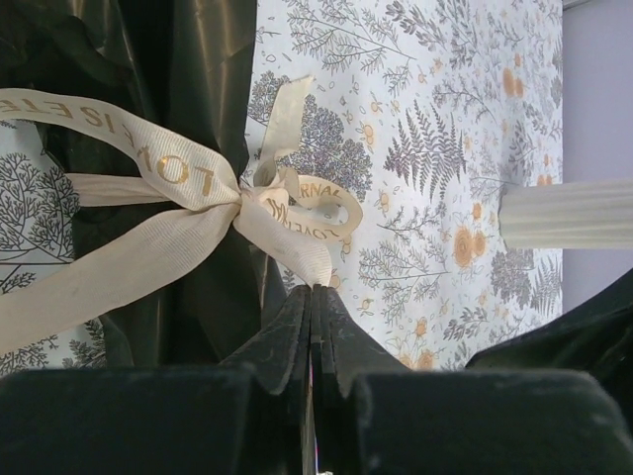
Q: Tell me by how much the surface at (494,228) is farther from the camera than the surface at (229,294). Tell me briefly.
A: About 13.9 inches further away.
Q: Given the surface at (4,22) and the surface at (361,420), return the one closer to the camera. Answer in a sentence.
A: The surface at (361,420) is the nearer one.
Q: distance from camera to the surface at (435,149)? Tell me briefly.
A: Around 17.2 inches.
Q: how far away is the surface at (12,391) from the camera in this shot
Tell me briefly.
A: About 1.3 inches from the camera.
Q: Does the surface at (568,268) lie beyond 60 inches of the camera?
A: No
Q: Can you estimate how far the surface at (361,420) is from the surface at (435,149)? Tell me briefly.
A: approx 17.1 inches
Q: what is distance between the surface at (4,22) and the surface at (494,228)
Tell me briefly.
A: Around 20.4 inches, point to point.
